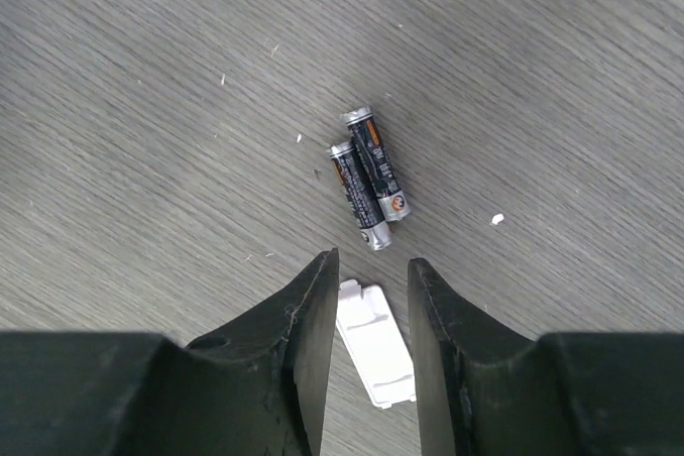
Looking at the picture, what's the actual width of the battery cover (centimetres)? 2.4cm
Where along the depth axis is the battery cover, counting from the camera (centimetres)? 18.2cm
